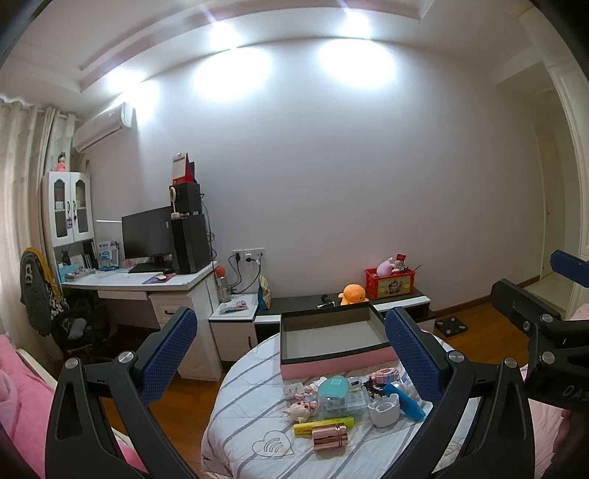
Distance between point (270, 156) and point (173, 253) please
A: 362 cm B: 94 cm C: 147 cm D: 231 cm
B
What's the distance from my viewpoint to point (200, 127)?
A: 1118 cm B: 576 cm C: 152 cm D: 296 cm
C
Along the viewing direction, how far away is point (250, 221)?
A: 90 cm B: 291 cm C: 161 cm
C
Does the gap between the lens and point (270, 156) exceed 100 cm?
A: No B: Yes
B
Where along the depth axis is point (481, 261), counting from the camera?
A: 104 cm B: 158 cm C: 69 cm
B
